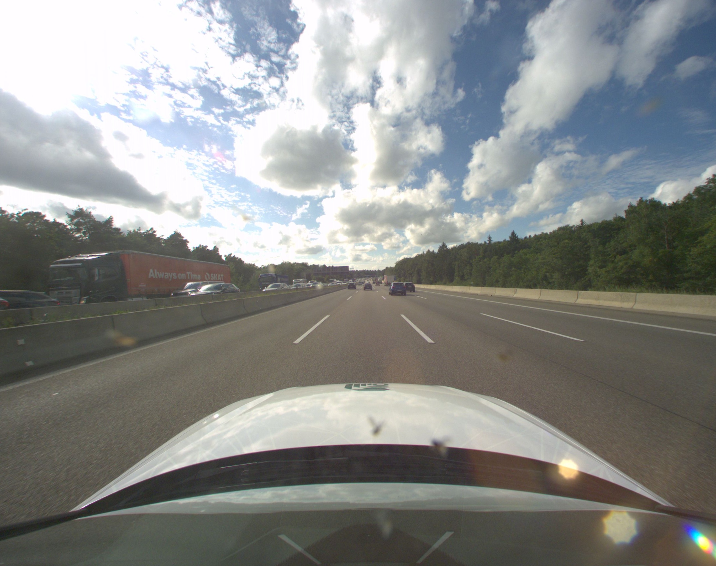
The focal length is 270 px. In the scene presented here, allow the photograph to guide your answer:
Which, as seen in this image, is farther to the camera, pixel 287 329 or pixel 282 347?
pixel 287 329

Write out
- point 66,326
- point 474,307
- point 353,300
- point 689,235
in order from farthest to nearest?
point 689,235 > point 353,300 > point 474,307 > point 66,326

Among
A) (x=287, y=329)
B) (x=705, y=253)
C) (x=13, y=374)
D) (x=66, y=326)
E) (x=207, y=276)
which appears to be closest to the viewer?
(x=13, y=374)

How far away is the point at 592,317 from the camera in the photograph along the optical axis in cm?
1057

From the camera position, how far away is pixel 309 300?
2441 centimetres

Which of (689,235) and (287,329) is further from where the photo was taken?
(689,235)

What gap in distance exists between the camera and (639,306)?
12.6 m

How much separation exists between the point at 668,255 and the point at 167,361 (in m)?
70.0

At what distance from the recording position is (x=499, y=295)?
85.1 ft

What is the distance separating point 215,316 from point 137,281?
12.9 m

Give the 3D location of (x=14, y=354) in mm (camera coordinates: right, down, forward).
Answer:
(-6255, 1288, 4814)

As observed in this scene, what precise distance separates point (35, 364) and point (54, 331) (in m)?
0.73

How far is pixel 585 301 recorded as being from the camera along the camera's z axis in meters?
15.7

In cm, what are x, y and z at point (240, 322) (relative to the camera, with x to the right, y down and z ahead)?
(-500, 165, 1091)

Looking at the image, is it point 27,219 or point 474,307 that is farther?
point 27,219

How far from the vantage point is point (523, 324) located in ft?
30.4

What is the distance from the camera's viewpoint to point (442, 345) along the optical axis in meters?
6.37

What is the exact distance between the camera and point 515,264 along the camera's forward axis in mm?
74562

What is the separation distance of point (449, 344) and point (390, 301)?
14593mm

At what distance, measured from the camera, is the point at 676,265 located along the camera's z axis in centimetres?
4576

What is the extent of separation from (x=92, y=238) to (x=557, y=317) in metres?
70.7

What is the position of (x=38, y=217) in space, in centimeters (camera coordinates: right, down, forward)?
(-5113, -987, 4226)

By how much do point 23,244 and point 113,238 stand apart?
67.8ft
